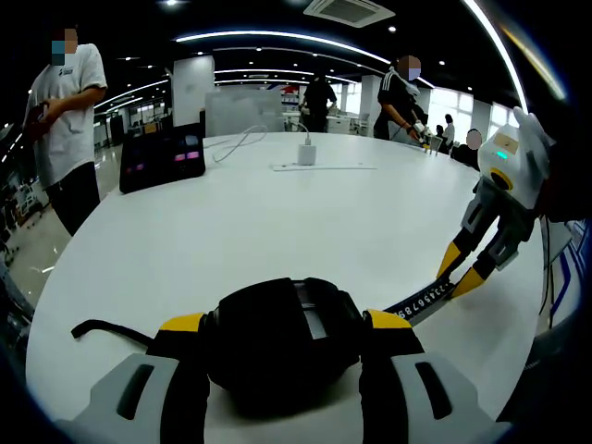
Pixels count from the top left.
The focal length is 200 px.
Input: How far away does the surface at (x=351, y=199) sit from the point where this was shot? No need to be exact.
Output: 0.35 meters.
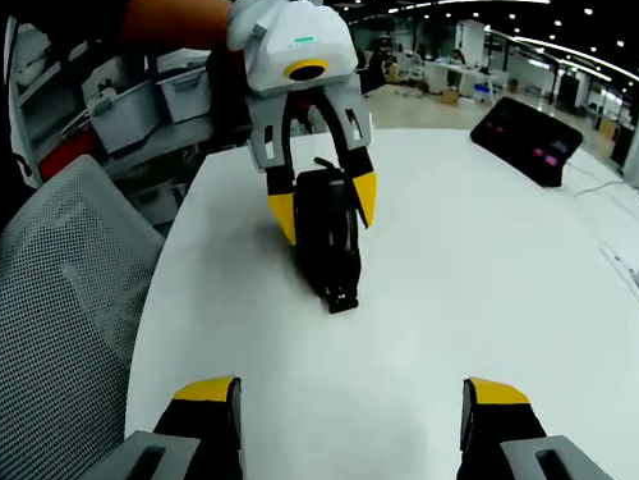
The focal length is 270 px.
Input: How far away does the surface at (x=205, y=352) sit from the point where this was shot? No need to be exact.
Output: 0.20 meters.
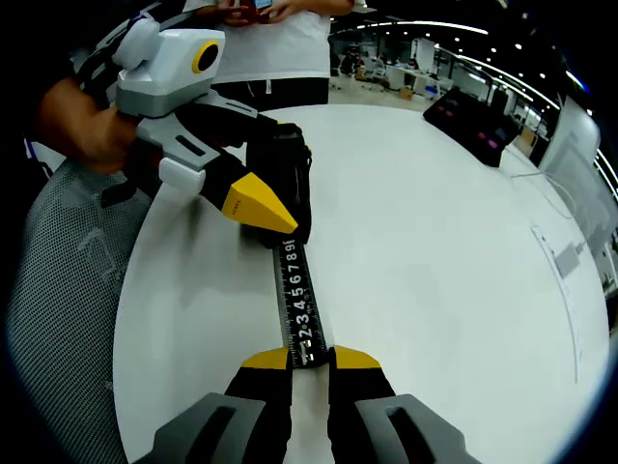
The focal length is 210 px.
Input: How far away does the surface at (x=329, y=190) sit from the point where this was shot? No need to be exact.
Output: 0.22 meters.
